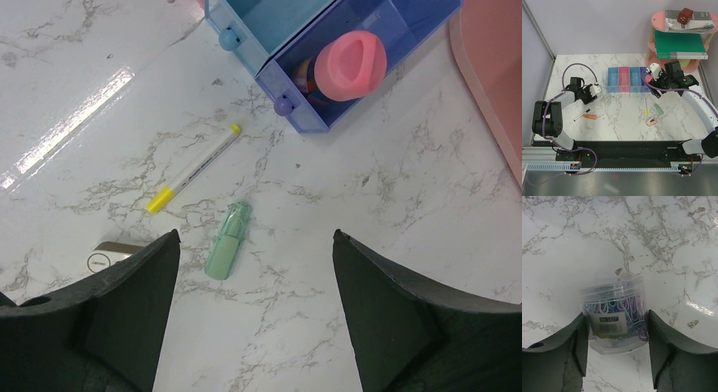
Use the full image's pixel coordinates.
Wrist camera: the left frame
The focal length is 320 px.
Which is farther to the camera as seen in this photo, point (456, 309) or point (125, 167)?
point (125, 167)

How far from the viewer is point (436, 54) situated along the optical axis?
1.148 ft

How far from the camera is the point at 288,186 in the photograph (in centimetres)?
34.5

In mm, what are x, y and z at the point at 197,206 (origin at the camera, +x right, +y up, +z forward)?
(-64, -11, 333)

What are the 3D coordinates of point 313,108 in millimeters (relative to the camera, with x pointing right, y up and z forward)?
(48, 79, 285)

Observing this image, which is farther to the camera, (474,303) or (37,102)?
(37,102)

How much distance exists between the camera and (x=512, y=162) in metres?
0.36

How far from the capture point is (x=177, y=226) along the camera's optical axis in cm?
33.3

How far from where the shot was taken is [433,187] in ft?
1.23

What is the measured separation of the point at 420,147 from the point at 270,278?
22.8 centimetres

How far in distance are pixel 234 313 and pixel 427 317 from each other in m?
0.32

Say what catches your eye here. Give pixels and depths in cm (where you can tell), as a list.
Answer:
- pink cylinder (351, 66): 20.3 cm
- white eraser (106, 258): 29.9 cm
- thin yellow pen (194, 166): 31.9 cm
- dark blue bin (412, 33)

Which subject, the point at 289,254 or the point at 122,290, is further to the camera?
the point at 289,254

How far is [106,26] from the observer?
295 mm

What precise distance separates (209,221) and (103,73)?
175mm

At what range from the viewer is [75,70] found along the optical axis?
296 mm

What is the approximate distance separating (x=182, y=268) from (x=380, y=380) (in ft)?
0.90

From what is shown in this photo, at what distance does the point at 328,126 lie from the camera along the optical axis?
267mm
